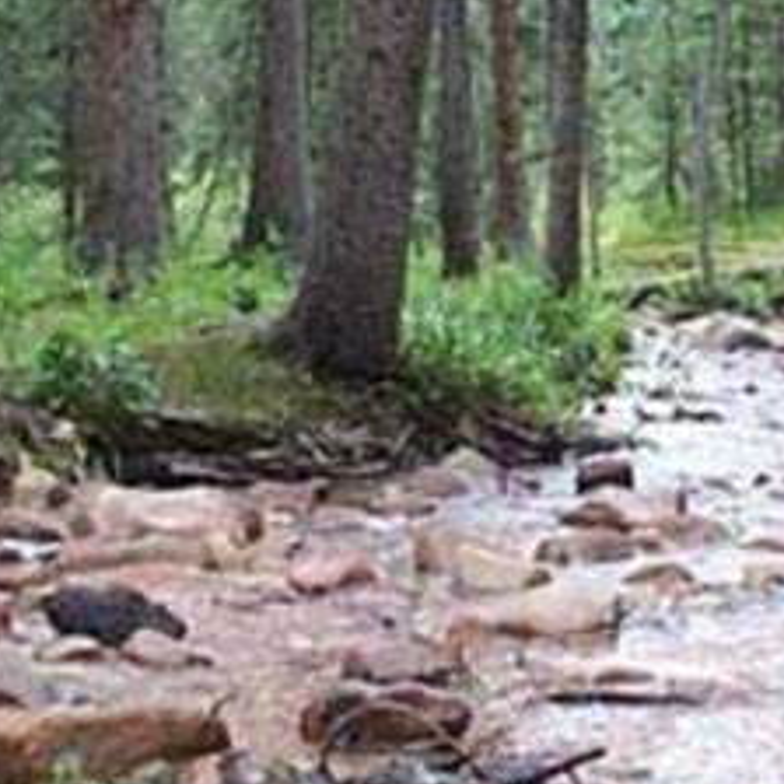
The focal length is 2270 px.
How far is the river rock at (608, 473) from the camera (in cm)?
865.6
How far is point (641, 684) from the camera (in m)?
4.793
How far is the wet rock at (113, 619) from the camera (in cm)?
517.2
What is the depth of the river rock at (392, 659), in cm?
488.7
